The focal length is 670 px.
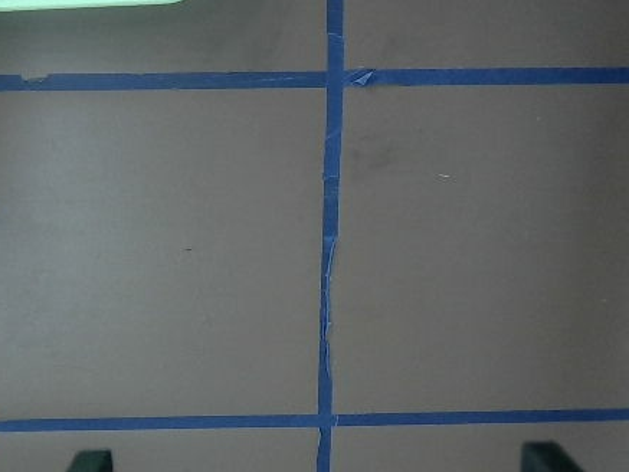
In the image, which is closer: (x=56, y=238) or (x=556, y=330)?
(x=56, y=238)

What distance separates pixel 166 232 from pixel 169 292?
4.3 cm

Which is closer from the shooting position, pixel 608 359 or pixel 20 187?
pixel 20 187

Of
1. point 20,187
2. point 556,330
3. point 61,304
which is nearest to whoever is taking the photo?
point 20,187

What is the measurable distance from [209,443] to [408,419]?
0.471ft

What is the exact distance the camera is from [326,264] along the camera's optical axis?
445mm

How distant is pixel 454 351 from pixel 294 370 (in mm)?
112

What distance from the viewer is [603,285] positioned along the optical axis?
46.9 centimetres

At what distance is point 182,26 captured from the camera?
0.388 m

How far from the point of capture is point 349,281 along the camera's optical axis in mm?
450

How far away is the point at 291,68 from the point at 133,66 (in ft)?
0.313

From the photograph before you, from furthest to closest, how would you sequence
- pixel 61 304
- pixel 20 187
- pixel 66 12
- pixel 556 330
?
pixel 556 330
pixel 61 304
pixel 20 187
pixel 66 12

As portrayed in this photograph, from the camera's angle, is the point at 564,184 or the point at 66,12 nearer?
the point at 66,12

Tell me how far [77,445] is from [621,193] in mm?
409

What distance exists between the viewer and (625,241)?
18.09 inches

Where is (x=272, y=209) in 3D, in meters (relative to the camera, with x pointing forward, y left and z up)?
(0.429, 0.027, 0.017)

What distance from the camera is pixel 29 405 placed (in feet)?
1.501

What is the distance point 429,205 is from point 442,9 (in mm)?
121

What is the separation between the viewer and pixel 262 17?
0.391 metres

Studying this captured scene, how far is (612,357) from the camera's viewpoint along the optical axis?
19.17 inches

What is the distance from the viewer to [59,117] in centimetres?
39.7

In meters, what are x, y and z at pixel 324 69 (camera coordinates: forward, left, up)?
(0.404, -0.006, 0.101)

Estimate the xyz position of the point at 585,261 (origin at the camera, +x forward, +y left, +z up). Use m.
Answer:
(0.461, -0.180, -0.017)
